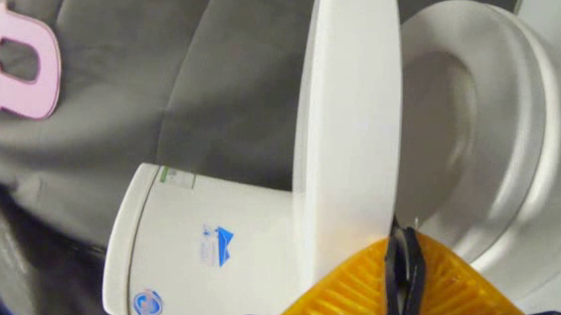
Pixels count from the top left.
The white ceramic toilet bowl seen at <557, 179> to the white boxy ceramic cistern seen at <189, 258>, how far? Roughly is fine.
About 44 centimetres
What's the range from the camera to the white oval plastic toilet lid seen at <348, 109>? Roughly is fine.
About 12 centimetres
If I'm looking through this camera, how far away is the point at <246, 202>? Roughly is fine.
About 53 centimetres
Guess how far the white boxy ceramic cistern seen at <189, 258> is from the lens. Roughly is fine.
About 43 centimetres
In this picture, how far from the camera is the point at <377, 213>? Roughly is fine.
About 13 centimetres
